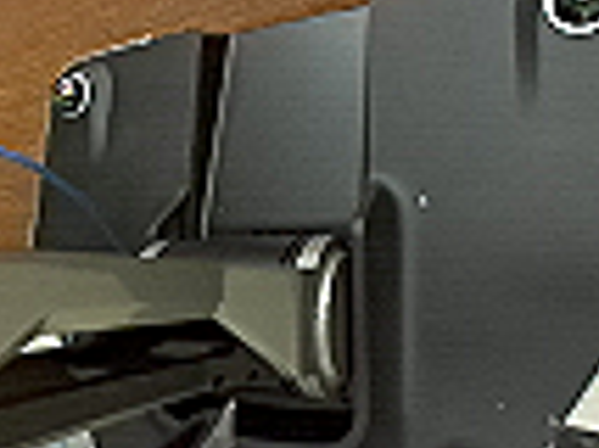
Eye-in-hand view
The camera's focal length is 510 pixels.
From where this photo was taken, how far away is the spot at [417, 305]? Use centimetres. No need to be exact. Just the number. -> 40
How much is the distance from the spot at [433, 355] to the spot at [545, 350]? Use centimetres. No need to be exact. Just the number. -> 8
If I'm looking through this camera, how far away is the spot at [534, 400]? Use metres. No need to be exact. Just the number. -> 0.37
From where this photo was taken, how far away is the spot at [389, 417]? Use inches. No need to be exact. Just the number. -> 15
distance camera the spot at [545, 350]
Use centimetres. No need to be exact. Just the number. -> 37
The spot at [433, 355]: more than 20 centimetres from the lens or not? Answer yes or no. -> yes
